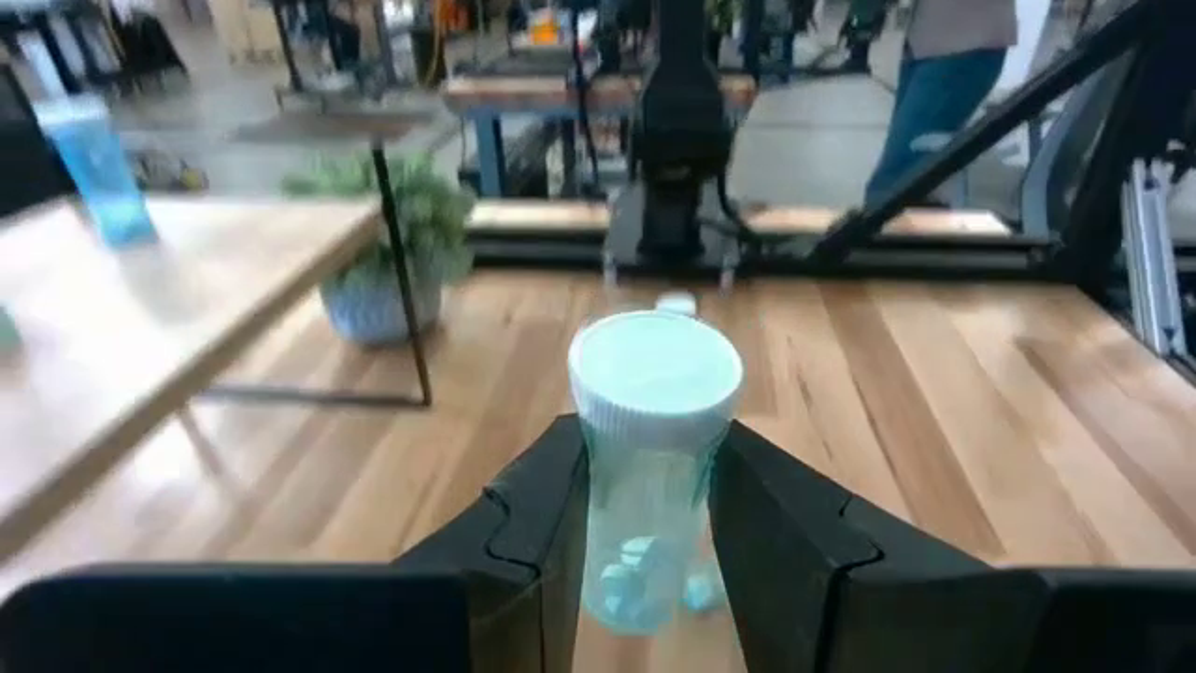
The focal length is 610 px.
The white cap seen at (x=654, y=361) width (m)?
About 0.026 meters, judging by the image.
